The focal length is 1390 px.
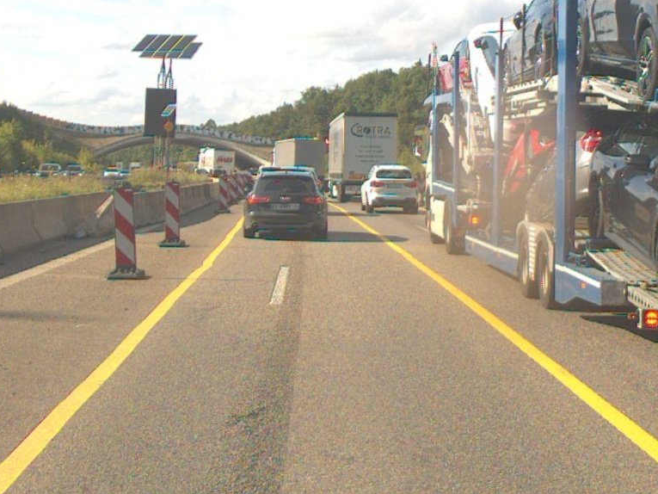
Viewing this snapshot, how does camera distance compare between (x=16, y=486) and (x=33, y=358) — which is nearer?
(x=16, y=486)

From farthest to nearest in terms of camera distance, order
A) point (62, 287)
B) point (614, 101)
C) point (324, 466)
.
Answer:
point (62, 287)
point (614, 101)
point (324, 466)

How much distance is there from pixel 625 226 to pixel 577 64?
64.7 inches

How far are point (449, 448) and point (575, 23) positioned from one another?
23.9 ft

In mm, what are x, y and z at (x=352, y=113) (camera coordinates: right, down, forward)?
(1093, -5951, 64754)

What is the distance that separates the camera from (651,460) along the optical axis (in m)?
7.48

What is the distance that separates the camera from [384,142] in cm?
6488

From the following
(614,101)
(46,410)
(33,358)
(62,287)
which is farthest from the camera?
(62,287)

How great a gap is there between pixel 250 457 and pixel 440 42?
20936mm

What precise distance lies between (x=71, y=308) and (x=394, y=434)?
7.63 meters

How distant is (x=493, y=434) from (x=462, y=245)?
16.9 m

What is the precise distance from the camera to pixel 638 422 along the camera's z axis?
8682 millimetres

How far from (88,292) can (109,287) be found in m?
0.56

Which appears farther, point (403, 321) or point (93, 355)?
point (403, 321)

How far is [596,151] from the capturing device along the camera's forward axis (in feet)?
51.7

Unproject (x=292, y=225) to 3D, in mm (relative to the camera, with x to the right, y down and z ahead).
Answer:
(-762, -426, 29521)

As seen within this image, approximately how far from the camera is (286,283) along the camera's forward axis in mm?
18578

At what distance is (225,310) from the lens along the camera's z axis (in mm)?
15013

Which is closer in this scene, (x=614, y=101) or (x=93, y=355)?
(x=93, y=355)

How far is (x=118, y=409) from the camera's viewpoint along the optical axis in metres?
8.97

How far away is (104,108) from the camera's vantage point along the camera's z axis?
19042 millimetres

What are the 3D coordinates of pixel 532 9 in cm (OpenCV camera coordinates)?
(264, -292, 1777)

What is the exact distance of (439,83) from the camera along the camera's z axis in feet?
90.7
